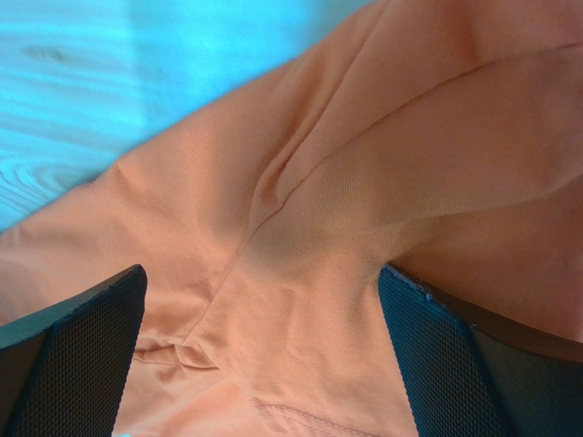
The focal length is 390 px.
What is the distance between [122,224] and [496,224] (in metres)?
0.165

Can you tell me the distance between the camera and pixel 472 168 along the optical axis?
4.55 inches

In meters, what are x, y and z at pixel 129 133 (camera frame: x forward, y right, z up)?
(0.166, -0.071, 0.037)

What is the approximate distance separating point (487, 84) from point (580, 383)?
0.258ft

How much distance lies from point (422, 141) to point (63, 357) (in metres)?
0.110

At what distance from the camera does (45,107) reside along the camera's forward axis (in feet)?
0.580

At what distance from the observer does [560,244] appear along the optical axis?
0.117m

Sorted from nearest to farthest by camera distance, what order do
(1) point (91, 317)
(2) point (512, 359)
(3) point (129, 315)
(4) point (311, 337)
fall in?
(2) point (512, 359), (1) point (91, 317), (3) point (129, 315), (4) point (311, 337)

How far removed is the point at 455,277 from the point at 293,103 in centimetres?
7.9

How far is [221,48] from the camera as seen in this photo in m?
0.130

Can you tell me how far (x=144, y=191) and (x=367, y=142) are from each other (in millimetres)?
106

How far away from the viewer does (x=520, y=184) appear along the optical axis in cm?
11.2

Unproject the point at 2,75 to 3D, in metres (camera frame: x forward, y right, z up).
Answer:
(0.176, -0.138, 0.068)

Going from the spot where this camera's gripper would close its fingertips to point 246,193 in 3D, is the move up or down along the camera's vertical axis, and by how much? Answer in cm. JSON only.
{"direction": "up", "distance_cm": 2.6}

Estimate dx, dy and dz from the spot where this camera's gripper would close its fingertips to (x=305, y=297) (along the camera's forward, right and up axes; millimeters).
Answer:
(14, 16, -16)

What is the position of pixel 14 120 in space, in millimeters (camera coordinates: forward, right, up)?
(190, -142, 50)

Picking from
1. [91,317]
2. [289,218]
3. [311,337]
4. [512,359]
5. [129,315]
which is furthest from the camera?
[311,337]

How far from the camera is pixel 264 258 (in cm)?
16.0

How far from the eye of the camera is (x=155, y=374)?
0.826 ft

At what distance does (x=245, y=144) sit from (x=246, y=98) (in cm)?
1.7

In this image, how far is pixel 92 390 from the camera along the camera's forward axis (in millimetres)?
96

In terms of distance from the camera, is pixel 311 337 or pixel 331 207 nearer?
pixel 331 207

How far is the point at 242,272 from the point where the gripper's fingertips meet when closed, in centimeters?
2.5

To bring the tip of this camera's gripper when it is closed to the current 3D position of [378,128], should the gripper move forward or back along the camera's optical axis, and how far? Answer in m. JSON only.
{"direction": "back", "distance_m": 0.027}

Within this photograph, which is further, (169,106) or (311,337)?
(311,337)

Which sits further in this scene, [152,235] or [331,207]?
[152,235]

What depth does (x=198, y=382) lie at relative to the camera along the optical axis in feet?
0.770
